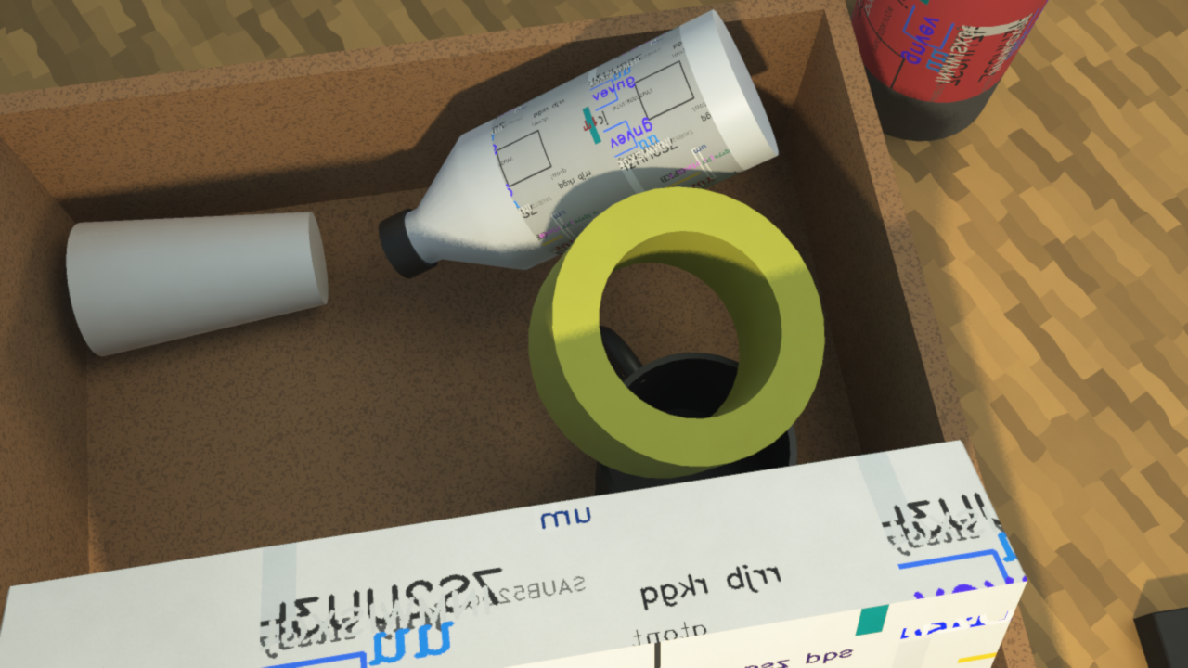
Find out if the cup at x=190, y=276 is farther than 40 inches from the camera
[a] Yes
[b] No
[b] No
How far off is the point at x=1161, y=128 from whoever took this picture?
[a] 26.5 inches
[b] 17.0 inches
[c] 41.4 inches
[a] 26.5 inches
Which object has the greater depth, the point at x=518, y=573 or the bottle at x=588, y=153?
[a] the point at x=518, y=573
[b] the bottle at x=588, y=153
[b] the bottle at x=588, y=153
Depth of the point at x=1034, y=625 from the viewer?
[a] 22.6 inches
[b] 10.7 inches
[a] 22.6 inches
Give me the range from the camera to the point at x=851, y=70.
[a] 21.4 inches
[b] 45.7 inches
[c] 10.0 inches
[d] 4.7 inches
[a] 21.4 inches
